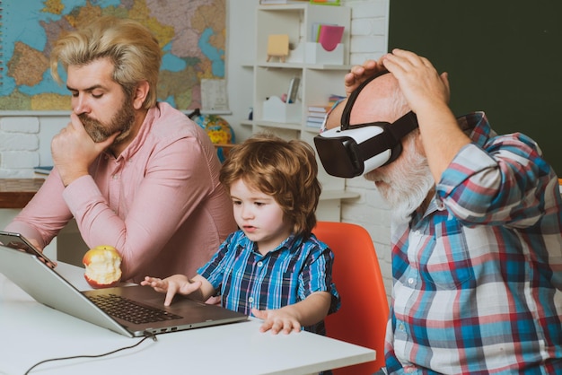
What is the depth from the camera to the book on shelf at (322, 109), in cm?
385.7
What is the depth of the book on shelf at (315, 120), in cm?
383.0
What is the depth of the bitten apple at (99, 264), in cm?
182.9
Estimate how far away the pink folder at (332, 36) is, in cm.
385.1
